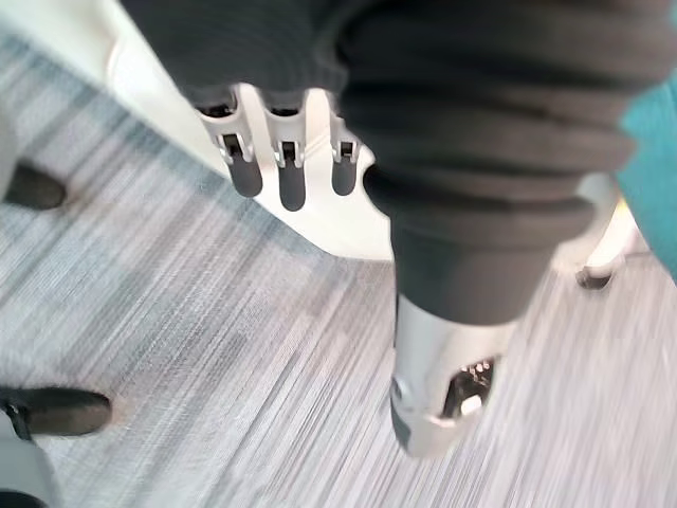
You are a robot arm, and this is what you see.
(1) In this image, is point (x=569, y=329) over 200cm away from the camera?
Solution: no
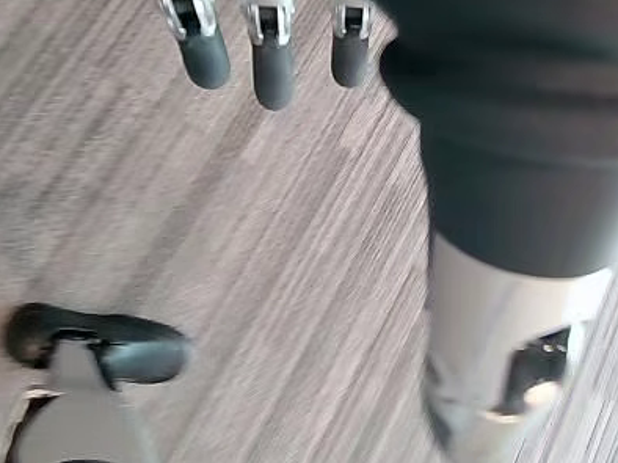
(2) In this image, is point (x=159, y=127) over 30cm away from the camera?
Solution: yes
